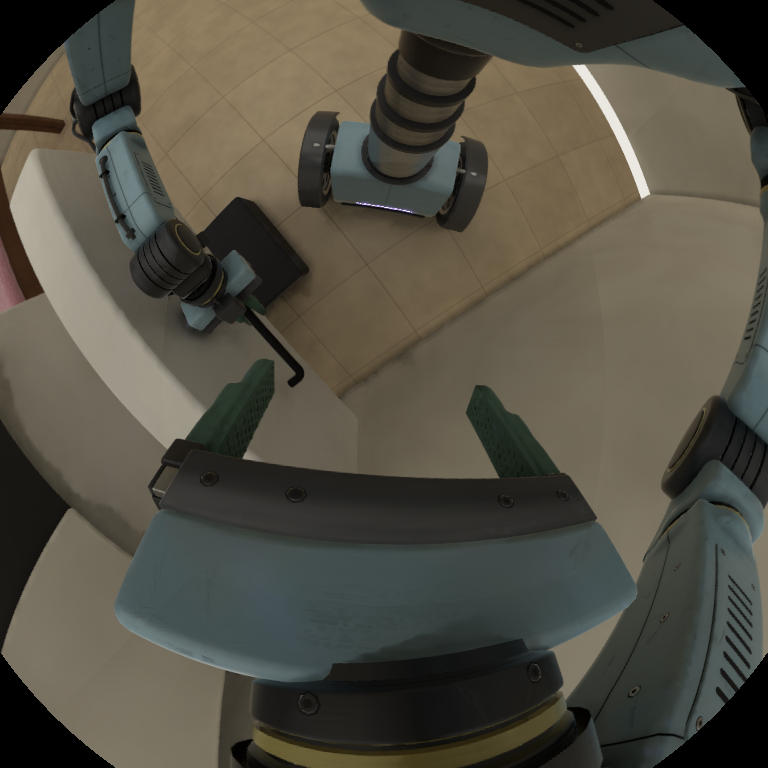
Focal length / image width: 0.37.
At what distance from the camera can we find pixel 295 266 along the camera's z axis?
2.919 feet

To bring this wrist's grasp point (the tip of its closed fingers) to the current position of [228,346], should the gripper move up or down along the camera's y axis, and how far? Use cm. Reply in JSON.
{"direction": "up", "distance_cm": 6.1}

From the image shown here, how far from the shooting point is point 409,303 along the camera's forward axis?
45.57 inches

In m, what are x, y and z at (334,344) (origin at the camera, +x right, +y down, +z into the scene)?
(-0.218, -0.174, 1.221)

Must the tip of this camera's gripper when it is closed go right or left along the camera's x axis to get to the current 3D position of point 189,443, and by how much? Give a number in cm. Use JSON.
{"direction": "left", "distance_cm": 5.6}

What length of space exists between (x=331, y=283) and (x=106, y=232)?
2.996 ft

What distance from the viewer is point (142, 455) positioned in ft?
1.656

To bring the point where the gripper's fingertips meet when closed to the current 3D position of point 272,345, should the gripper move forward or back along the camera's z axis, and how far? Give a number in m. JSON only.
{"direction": "forward", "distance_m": 0.269}

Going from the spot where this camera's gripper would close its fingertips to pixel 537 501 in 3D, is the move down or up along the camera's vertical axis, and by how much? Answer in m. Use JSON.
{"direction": "down", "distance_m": 0.029}

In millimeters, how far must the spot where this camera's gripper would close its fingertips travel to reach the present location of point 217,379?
289

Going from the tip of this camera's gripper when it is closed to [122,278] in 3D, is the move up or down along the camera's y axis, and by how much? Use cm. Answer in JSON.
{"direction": "up", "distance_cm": 14.0}

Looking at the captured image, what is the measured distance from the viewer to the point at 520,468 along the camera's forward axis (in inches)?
3.99

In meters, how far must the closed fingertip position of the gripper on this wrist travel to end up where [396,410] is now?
0.795

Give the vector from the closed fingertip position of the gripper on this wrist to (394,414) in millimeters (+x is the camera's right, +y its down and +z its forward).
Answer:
(39, 99, 779)

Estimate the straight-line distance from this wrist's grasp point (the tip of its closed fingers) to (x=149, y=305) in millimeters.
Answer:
343

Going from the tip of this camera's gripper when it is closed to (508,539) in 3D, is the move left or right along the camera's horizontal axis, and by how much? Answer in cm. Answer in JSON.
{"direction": "right", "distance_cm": 3.2}

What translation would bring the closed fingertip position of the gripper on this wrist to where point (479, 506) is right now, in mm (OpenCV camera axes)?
(27, 27, -92)

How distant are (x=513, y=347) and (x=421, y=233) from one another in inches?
23.45

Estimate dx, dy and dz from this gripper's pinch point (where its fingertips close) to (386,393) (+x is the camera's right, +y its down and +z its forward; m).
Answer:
(0.014, 0.034, 0.921)

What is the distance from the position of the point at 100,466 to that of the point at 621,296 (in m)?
1.431
